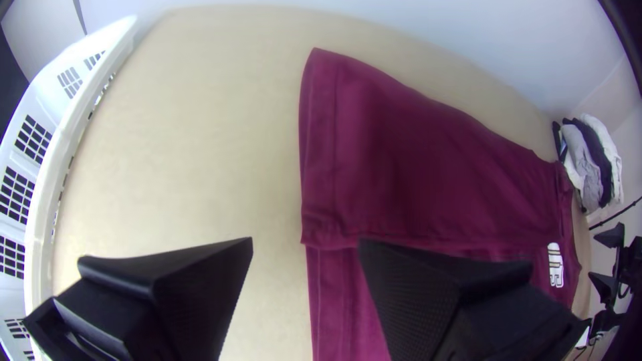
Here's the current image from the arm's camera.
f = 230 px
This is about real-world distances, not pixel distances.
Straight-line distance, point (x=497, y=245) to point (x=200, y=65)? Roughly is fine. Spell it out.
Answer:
thirty-six centimetres
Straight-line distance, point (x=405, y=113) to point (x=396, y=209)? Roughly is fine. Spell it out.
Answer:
ten centimetres
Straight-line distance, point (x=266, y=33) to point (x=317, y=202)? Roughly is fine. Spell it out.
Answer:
twenty-three centimetres
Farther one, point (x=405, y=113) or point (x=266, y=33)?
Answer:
point (x=266, y=33)
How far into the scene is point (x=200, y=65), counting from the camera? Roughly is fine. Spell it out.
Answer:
twenty-one centimetres
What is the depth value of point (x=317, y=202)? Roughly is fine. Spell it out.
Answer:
sixteen centimetres
